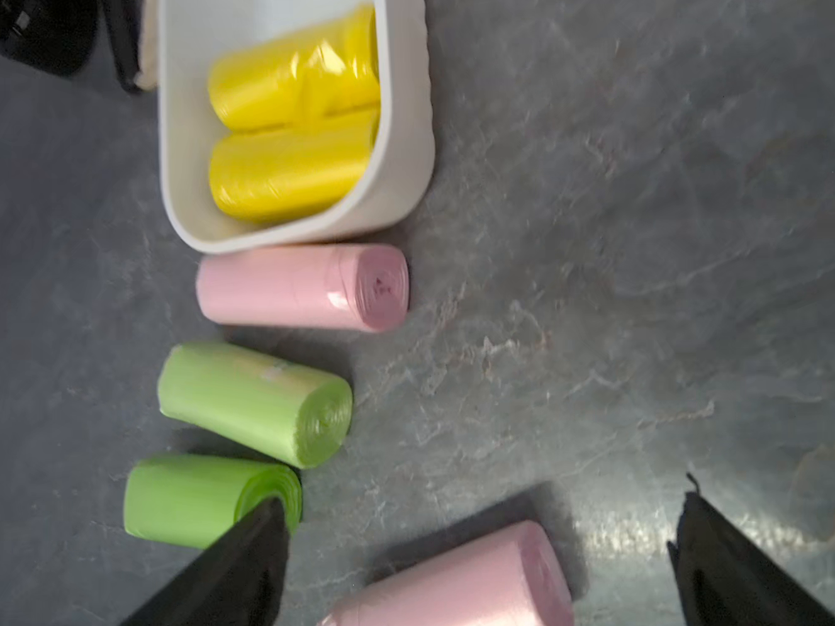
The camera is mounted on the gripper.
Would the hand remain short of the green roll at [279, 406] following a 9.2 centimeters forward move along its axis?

yes

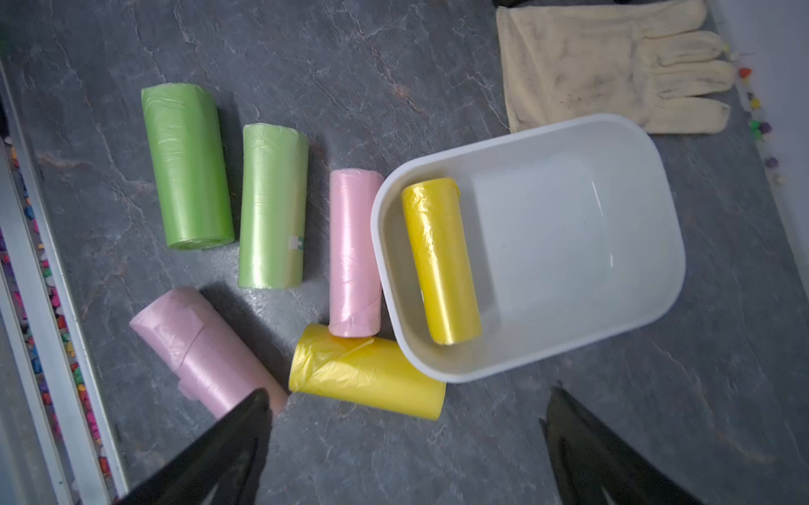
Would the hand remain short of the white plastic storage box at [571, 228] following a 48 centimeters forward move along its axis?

no

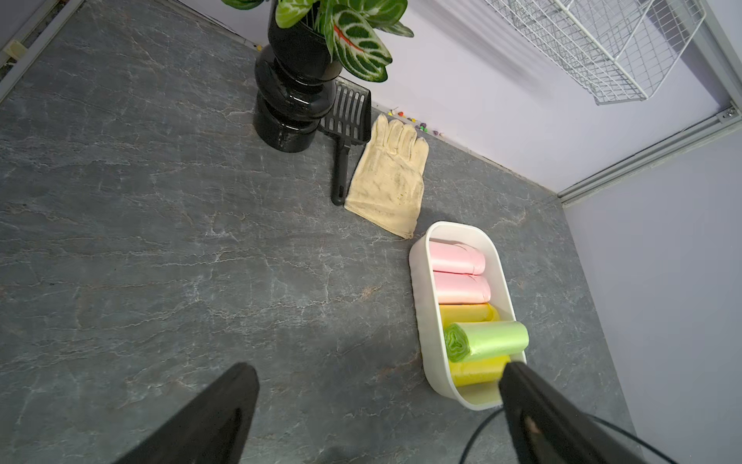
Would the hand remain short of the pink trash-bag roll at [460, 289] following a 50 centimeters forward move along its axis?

no

